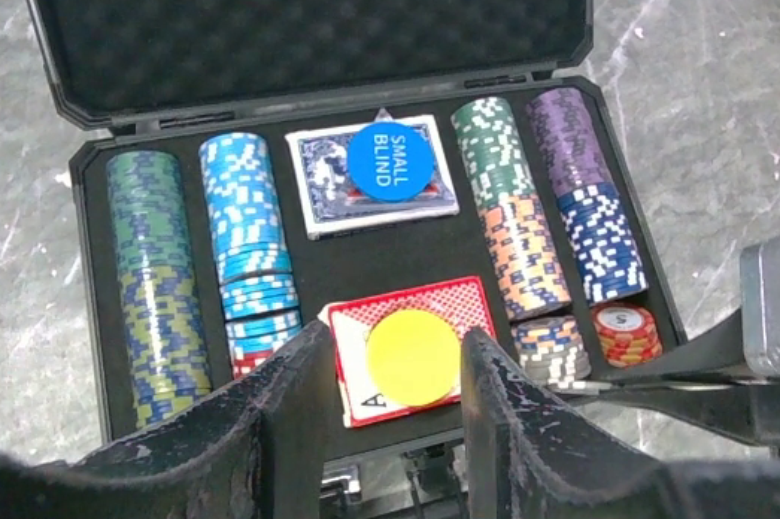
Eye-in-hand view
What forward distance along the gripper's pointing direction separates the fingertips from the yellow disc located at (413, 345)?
Around 0.097 metres forward.
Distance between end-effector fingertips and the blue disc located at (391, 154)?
Close to 0.232 metres.
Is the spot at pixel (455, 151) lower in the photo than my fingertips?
No.
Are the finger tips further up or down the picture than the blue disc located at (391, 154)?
The finger tips are further down in the picture.
